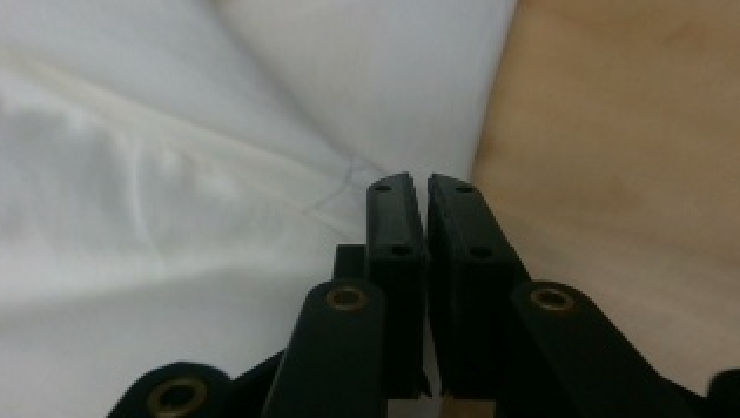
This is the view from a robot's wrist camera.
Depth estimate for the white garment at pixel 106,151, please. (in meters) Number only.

0.172

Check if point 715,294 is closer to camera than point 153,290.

Yes

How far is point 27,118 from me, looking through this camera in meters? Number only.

0.179

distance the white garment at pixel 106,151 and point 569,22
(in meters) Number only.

0.159

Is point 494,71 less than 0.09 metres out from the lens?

No

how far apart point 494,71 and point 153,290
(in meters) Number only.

0.123

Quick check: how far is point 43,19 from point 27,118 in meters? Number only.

0.040

